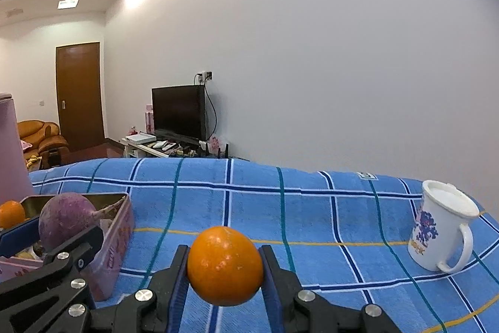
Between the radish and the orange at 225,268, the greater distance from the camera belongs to the radish.
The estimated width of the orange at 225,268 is 1.4 inches.
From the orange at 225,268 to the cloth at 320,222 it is 9.7 inches.
